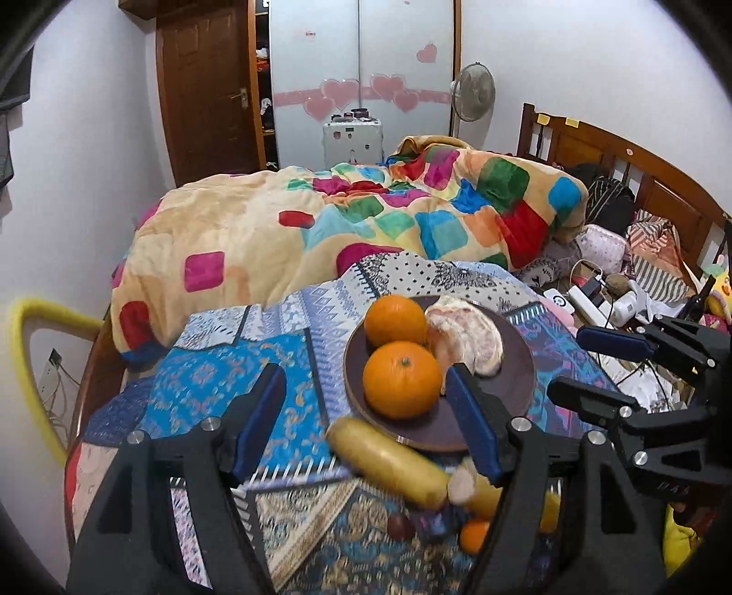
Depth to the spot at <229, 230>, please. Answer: 56 cm
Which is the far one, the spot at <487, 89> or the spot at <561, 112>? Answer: the spot at <487, 89>
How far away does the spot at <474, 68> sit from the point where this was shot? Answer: 123 cm
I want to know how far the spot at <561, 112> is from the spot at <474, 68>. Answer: 61 cm
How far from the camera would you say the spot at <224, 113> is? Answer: 182 cm
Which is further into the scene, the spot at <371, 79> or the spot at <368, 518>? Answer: the spot at <371, 79>
